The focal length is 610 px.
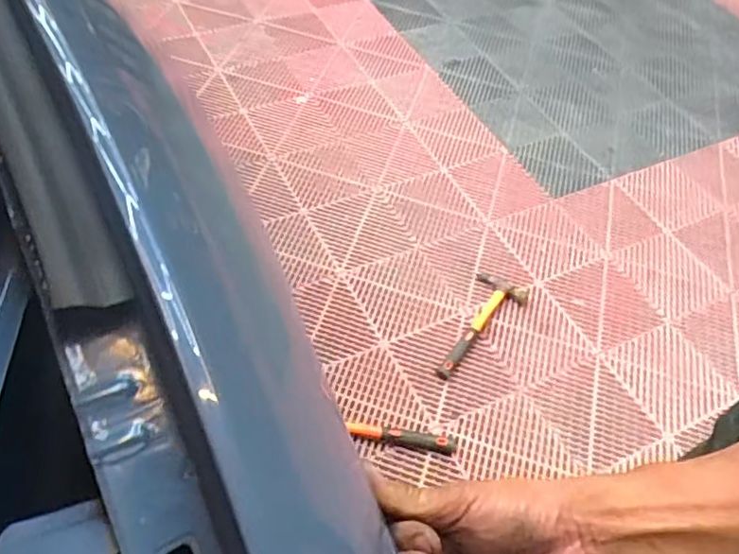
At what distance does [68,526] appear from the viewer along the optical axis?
262mm

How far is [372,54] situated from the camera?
198.9 cm

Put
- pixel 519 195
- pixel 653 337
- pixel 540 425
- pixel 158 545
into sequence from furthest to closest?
pixel 519 195 > pixel 653 337 > pixel 540 425 > pixel 158 545

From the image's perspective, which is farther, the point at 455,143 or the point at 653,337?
the point at 455,143

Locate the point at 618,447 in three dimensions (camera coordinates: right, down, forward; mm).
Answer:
(467, 322, 1185)

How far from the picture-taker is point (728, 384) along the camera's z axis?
1292 millimetres

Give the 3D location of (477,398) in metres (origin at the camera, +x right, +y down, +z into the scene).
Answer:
(0.210, 0.239, 1.214)

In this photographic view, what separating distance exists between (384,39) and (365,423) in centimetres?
143.6

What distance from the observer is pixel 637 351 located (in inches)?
51.81

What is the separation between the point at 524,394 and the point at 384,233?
485 millimetres

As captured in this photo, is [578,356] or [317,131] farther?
[317,131]

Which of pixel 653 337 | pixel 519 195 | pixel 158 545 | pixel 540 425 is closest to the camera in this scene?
pixel 158 545

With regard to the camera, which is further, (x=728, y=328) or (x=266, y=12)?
(x=266, y=12)

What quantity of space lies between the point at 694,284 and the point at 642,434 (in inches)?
17.61

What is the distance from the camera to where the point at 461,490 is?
36.7 centimetres

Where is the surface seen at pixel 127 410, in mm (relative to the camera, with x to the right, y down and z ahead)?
(-106, 59, 260)

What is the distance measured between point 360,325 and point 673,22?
1.786 m

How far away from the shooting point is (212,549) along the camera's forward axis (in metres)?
0.250

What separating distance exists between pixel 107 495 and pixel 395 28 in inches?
84.21

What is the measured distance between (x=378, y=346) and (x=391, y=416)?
0.157 m

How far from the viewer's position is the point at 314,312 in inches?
50.24

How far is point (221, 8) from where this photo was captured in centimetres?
218.1

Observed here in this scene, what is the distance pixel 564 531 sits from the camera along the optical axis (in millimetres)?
361
